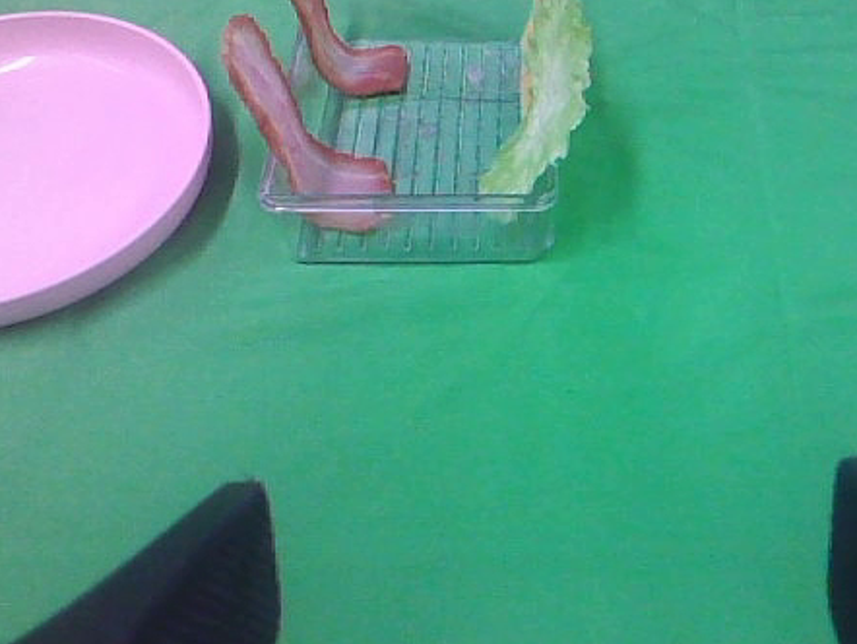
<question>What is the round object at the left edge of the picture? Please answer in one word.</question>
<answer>Plate</answer>
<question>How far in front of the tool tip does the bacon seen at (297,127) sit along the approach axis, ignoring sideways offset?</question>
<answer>0.353 meters</answer>
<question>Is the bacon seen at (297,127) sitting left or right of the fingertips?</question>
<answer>Left</answer>
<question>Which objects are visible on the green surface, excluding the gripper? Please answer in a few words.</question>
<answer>Pink plate, clear tray, bacon strips, lettuce</answer>
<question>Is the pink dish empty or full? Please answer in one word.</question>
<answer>Empty</answer>
